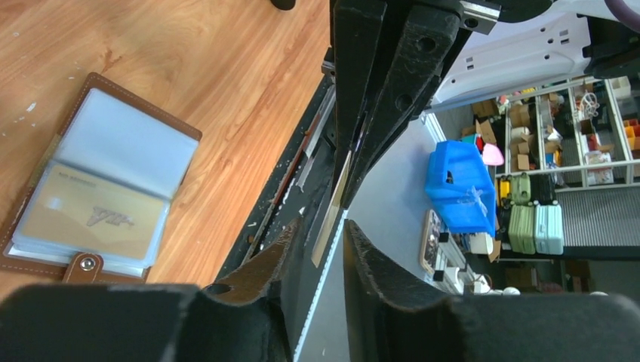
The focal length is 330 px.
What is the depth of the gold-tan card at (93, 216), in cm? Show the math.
Real span ~ 5.5 cm
Opposite edges: (83, 248), (106, 180)
Apparent span = sqrt((106 - 83)**2 + (248 - 180)**2) = 72 px
Distance from the camera = focal length * real span / apparent span = 330 * 5.5 / 72 = 25.2 cm
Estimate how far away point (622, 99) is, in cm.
426.2
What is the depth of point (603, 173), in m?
3.88
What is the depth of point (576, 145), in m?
4.16
